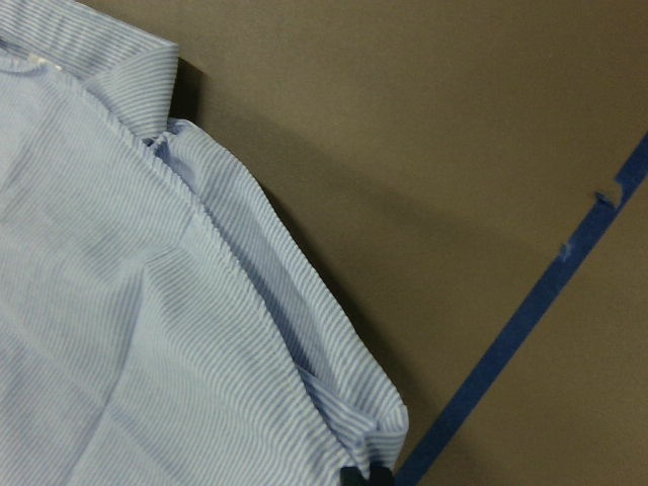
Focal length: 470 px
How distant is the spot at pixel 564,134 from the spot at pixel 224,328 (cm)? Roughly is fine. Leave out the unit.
17
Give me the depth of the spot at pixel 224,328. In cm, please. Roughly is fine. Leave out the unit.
21
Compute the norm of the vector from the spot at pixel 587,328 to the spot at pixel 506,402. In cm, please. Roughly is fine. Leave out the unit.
5
